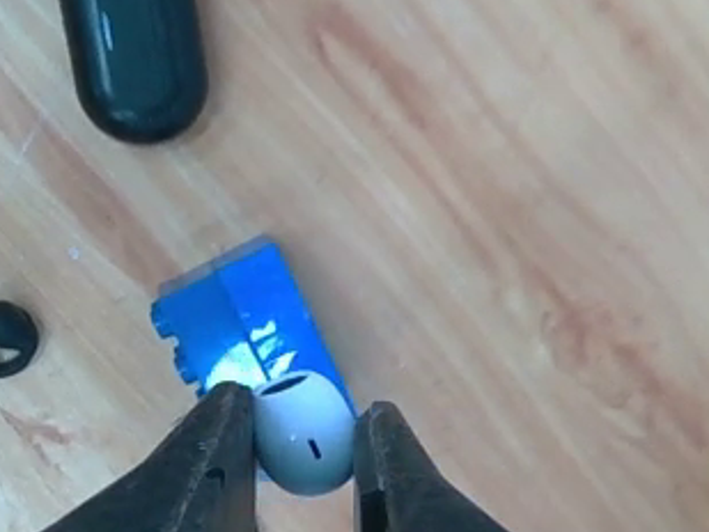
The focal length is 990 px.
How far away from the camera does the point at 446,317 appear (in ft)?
1.11

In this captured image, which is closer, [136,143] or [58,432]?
[136,143]

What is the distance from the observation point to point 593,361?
35.3 centimetres

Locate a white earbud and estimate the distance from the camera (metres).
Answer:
[306, 432], 0.137 metres

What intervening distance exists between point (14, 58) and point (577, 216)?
192 mm

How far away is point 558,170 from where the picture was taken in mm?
341

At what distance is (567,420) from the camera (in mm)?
354

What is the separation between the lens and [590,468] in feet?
1.17

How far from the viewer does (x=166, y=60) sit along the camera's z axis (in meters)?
0.29

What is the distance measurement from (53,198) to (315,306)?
9.1cm

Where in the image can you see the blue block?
[237, 324]

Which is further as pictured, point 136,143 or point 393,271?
point 393,271

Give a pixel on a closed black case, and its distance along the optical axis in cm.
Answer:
(129, 28), 28.6 cm

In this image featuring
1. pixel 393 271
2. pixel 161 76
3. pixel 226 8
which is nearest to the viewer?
pixel 161 76

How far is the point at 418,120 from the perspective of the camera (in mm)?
330

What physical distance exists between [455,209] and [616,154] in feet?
0.20

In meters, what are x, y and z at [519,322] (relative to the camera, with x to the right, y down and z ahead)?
(0.058, 0.020, 0.345)

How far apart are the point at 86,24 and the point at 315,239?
0.323 feet

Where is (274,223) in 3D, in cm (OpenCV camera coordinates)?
(-2.6, -1.4, 32.4)

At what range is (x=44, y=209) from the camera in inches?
12.18
